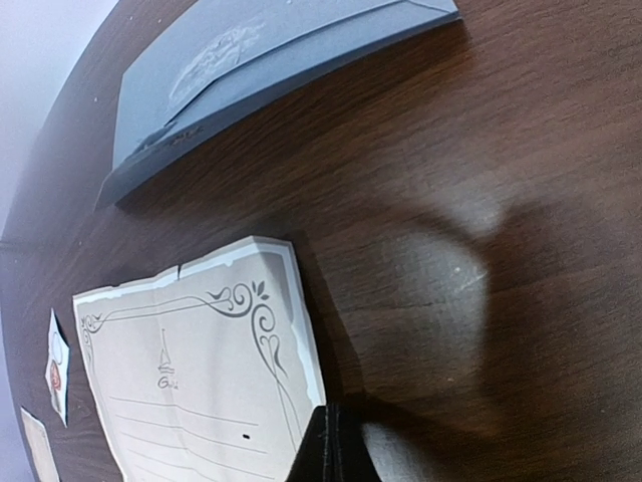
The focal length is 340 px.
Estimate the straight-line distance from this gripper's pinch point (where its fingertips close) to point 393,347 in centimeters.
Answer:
2.9

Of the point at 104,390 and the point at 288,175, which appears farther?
the point at 104,390

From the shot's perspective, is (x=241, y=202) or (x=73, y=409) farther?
(x=73, y=409)

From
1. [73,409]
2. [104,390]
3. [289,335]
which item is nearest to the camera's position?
[289,335]

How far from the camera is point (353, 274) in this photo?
0.105 metres

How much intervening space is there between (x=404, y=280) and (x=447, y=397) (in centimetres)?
3.7

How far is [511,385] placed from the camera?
78 millimetres

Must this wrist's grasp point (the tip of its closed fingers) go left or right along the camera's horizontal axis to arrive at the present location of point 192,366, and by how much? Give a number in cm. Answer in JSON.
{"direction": "left", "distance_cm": 5.7}

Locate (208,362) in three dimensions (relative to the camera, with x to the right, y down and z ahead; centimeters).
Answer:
(-4.6, 4.8, 12.3)

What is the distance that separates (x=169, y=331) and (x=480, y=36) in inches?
6.62

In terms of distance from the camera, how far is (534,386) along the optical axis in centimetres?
7.4

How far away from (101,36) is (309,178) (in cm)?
37.5

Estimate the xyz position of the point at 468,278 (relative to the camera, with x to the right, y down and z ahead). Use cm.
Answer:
(3.9, 1.1, 8.7)

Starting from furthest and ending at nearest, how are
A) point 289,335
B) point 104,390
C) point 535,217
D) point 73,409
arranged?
1. point 73,409
2. point 104,390
3. point 289,335
4. point 535,217

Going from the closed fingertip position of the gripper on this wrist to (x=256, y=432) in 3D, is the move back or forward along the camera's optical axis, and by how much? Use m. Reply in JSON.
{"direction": "forward", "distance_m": 0.018}

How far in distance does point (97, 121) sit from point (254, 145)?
0.209 m

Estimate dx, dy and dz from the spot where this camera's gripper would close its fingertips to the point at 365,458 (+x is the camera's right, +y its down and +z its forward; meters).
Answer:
(0.007, -0.006, -0.028)

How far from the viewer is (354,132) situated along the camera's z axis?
110 mm

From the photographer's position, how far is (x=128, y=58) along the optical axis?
223 millimetres

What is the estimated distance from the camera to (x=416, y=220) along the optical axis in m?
0.097

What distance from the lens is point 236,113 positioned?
136mm

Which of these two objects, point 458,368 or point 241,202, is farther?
point 241,202

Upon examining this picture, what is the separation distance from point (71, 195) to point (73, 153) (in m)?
0.049

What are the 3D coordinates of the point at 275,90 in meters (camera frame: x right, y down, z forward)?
(-0.020, -0.059, 0.126)

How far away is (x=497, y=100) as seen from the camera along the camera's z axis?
86 mm

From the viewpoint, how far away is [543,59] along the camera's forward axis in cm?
7.9

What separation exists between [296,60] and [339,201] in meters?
0.059
